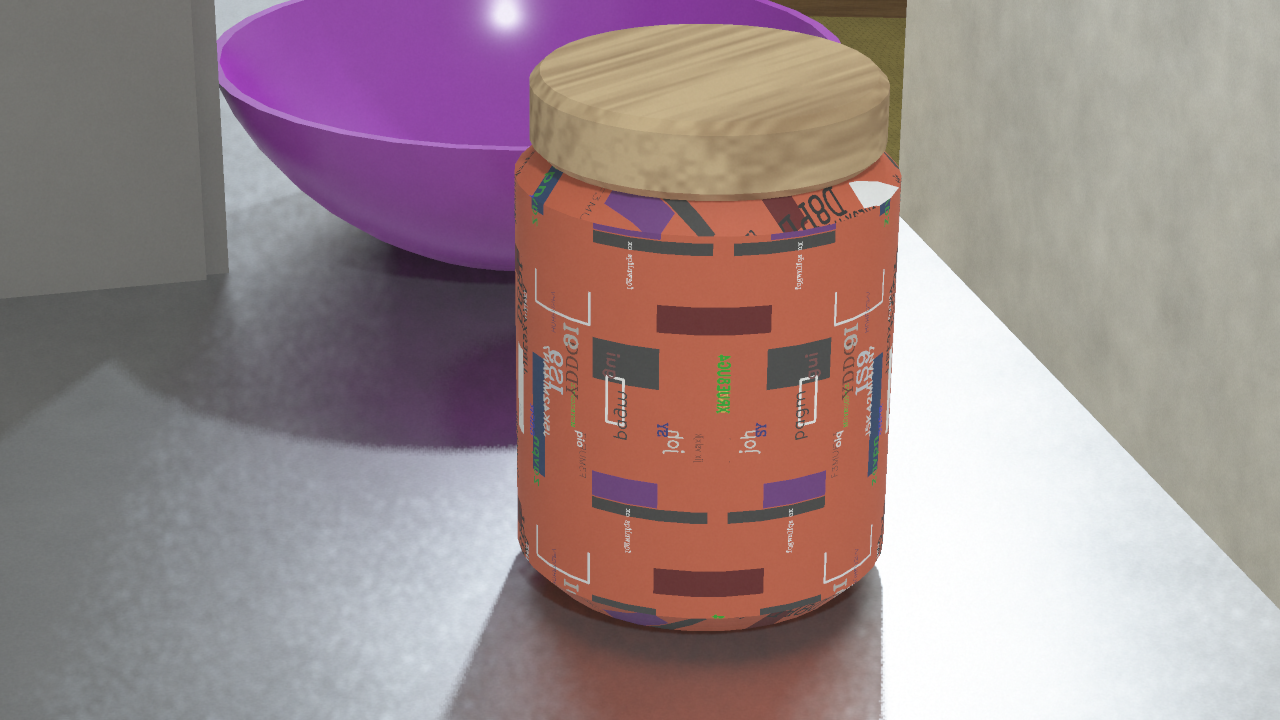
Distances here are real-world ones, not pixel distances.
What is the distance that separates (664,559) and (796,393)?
41 mm

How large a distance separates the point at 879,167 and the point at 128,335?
9.00 inches

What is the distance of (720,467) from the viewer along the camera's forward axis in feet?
1.643

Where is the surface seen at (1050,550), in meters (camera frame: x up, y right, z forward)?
(-0.039, 0.085, 0.554)

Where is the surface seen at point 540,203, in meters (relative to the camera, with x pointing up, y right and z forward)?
(0.029, -0.018, 0.499)

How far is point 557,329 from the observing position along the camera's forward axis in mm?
504

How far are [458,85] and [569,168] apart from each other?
0.970 ft

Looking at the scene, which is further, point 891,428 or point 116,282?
point 116,282

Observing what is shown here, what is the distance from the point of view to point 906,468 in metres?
0.591

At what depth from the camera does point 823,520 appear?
514 mm

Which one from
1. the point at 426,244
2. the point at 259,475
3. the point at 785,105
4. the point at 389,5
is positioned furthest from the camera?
the point at 389,5

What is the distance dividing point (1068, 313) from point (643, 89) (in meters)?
0.817

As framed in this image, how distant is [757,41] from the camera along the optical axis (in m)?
0.528

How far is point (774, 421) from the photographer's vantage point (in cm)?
49.9

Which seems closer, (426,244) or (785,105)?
(785,105)

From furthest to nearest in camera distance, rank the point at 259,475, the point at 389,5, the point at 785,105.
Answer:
1. the point at 389,5
2. the point at 259,475
3. the point at 785,105

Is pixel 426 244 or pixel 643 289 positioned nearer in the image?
pixel 643 289

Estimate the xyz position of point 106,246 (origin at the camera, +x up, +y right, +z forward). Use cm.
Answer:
(2.9, -13.5, 68.2)

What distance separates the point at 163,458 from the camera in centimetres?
59.2

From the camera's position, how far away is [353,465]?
589 millimetres

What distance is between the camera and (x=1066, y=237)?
4.206 ft

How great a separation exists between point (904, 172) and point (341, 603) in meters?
1.012

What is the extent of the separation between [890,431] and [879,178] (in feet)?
0.381
